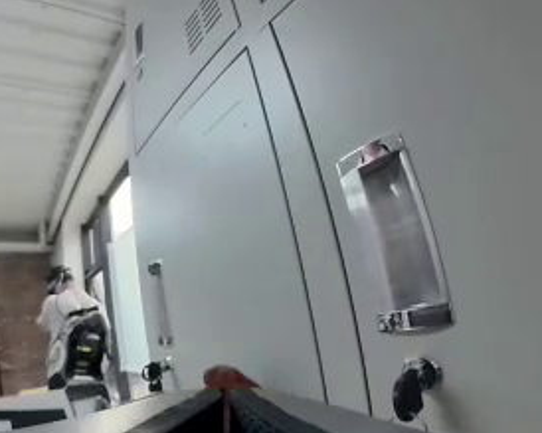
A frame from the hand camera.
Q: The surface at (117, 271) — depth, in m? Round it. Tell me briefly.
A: The camera sees the surface at (117, 271) at a depth of 2.38 m.
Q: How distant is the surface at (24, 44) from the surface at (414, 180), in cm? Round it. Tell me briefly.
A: The estimated distance from the surface at (24, 44) to the surface at (414, 180) is 226 cm.
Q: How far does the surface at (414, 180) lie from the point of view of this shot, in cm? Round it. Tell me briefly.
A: The z-distance from the camera to the surface at (414, 180) is 16 cm.
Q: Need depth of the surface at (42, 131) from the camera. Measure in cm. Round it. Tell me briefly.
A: The camera sees the surface at (42, 131) at a depth of 201 cm.
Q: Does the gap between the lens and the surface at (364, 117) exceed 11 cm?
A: yes
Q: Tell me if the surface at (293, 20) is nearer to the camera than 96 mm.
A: no
